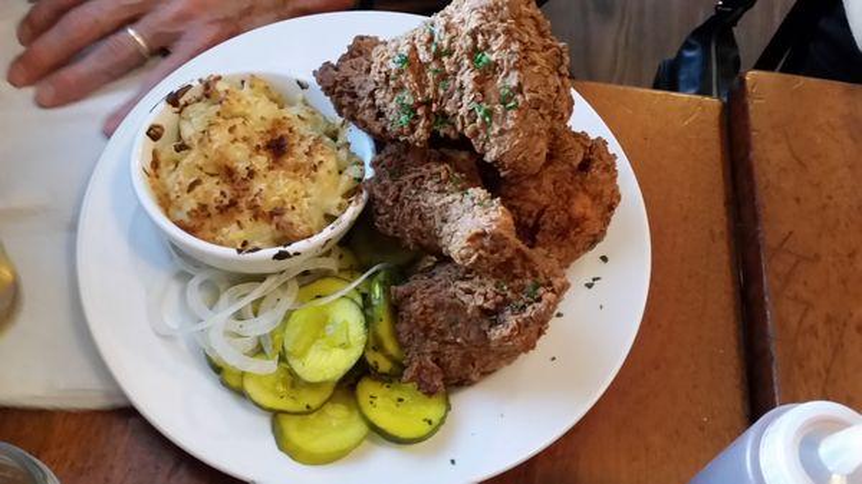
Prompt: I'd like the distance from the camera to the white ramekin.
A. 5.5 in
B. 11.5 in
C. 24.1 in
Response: C

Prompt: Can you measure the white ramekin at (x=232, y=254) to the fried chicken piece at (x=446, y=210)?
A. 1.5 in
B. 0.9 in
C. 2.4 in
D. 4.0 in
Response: D

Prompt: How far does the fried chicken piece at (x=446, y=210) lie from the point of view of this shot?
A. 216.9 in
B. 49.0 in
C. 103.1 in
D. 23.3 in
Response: D

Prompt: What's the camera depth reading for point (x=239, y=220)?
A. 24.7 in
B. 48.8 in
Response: A

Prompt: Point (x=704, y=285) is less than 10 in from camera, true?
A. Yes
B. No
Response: B

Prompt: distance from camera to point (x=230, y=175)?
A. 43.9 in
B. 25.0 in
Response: B

